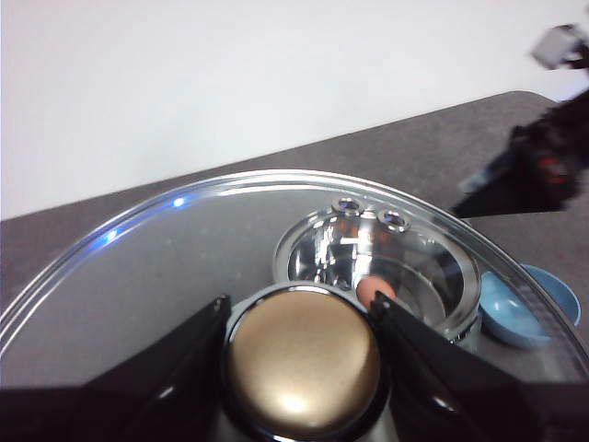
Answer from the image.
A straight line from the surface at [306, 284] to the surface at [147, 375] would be 1.8 inches long.
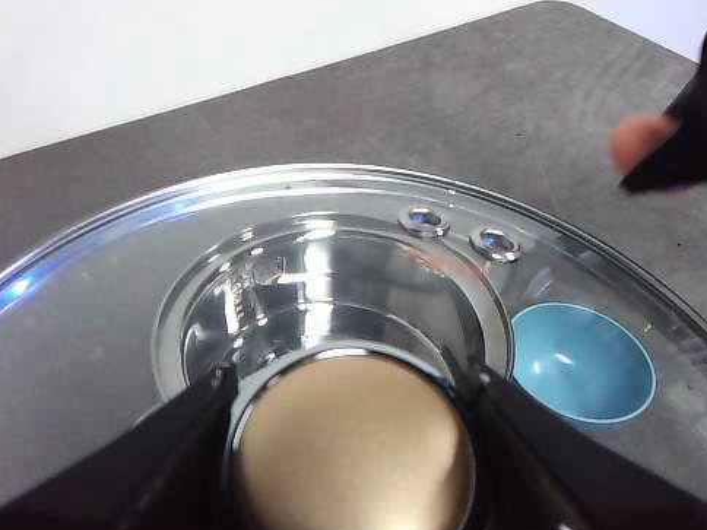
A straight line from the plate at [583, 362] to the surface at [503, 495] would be 19.6 inches long.
